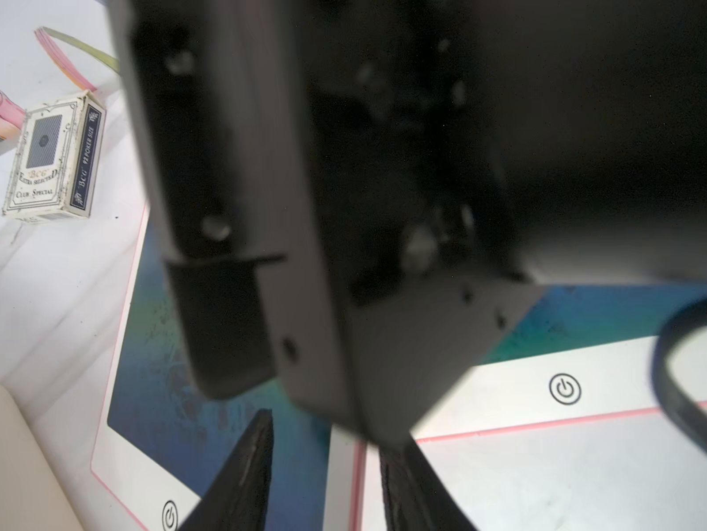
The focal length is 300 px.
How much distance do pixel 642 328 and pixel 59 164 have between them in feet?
1.22

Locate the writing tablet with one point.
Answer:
(145, 367)

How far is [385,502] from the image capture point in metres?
0.09

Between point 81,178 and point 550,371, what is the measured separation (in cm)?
32.6

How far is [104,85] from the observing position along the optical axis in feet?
0.77

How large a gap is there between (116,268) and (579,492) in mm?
293

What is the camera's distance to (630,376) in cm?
14.6

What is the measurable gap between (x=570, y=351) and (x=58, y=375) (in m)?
0.32

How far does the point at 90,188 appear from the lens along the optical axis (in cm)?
21.4

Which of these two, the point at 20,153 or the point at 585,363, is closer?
the point at 585,363

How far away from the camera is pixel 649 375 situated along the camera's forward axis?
0.14 m

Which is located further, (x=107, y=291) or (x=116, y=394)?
(x=107, y=291)

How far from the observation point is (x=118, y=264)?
0.20m

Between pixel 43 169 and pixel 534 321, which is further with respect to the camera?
pixel 43 169

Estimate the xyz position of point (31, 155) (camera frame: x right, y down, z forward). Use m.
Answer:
(-0.255, -0.081, 0.210)

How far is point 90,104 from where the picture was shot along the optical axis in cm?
21.6

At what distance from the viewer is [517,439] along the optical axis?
15.1 centimetres

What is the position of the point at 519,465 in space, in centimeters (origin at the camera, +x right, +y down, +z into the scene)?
(7.7, 8.8, 14.9)
